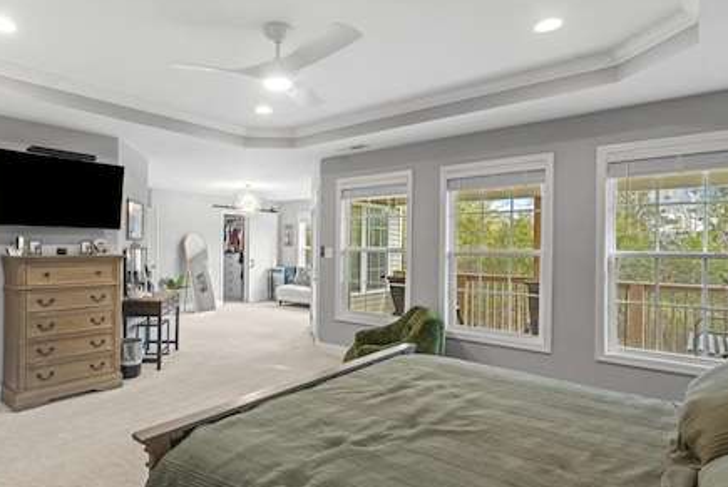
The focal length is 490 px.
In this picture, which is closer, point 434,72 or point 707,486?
point 707,486

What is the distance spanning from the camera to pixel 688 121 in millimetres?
3707

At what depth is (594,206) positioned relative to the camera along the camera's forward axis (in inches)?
161

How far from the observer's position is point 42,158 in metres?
3.79

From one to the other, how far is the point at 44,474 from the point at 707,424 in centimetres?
302

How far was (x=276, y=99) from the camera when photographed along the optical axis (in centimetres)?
412

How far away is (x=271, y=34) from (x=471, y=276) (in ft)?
9.97

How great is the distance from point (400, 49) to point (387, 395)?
217cm

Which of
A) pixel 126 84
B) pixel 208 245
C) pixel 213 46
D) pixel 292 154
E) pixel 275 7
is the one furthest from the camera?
pixel 208 245

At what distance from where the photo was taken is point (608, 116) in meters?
4.01

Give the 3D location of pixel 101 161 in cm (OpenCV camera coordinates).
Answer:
(-254, -79, 438)

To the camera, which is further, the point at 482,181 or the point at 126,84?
the point at 482,181

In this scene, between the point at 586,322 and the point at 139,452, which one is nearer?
the point at 139,452

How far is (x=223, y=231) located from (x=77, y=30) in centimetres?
762

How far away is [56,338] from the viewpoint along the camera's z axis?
3.65m

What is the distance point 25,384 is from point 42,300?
2.13 feet

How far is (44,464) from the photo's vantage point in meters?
2.62

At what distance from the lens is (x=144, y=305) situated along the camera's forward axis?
4816 millimetres

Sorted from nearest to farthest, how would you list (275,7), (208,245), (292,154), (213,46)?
(275,7) → (213,46) → (292,154) → (208,245)

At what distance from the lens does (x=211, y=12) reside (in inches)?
98.2

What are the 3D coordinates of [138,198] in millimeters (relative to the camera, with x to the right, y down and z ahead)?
(-2701, -536, 5463)

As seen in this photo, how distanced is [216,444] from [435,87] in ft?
10.7

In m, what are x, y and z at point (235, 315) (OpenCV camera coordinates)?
(-2.36, 1.30, 8.54)
